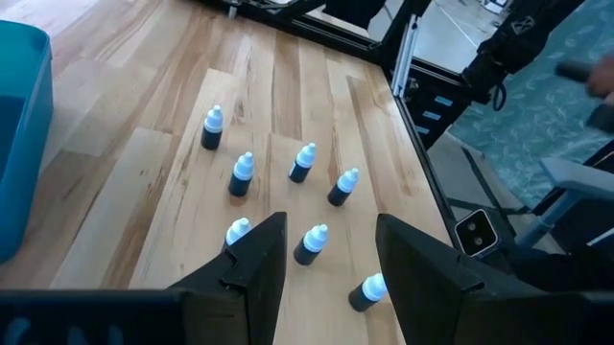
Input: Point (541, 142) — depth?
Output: 2.308 m.
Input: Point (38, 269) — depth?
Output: 0.203 m.
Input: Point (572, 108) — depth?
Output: 2.119 m.
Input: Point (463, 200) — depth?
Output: 2.247 m.
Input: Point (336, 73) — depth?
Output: 0.565 m.
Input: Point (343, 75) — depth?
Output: 0.570 m.
